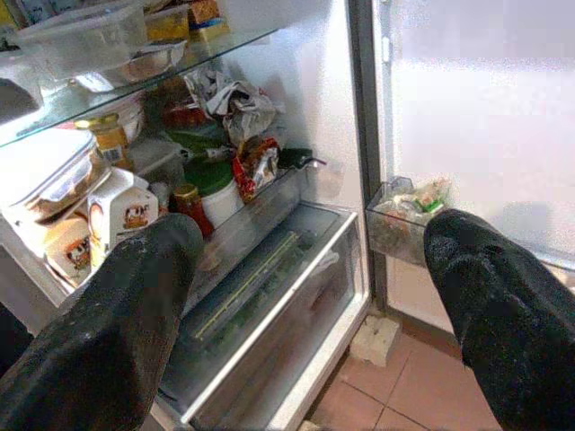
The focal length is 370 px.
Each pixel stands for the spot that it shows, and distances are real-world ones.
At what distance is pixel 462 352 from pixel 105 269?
0.251ft

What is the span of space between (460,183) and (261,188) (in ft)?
1.171

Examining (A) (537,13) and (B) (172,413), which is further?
(B) (172,413)

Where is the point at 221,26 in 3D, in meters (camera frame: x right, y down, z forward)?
(-0.132, -0.360, 0.690)

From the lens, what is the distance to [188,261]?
9.0cm

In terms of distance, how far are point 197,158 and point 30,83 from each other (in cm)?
26.6

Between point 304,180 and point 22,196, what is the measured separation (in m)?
0.529

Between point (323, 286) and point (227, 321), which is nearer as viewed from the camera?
point (227, 321)

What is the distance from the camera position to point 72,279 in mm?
551

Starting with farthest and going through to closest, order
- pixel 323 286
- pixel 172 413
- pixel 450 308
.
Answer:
1. pixel 323 286
2. pixel 172 413
3. pixel 450 308

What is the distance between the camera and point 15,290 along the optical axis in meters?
0.295

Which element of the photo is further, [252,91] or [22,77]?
[252,91]

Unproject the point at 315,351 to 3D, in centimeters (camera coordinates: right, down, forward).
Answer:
(5.9, 31.8, 83.7)

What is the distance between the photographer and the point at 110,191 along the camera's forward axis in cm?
49.7

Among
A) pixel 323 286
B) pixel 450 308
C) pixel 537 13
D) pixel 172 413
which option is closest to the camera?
pixel 450 308

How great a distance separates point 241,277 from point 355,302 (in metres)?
0.361

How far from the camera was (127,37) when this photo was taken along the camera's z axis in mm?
438

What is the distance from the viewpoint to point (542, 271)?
6.8cm

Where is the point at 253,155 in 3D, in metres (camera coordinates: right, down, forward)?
(-0.072, -0.115, 0.714)

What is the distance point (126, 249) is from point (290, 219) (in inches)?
29.75

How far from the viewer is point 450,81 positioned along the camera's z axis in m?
0.511

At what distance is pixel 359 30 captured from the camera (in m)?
0.562

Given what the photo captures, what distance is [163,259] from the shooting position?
0.245ft
